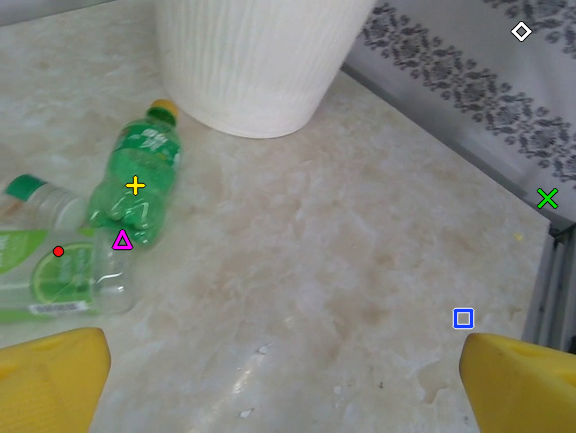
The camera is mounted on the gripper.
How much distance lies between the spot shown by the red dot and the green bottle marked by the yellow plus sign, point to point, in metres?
roughly 0.079m
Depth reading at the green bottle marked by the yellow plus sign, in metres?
roughly 0.294m
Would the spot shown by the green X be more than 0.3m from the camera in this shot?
yep
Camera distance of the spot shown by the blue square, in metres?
roughly 0.383m
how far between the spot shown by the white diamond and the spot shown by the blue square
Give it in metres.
roughly 0.379m
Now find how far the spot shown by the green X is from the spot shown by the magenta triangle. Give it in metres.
roughly 0.611m
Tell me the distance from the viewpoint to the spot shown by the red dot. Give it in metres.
roughly 0.246m
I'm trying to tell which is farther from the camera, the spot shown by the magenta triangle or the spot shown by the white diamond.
the spot shown by the white diamond
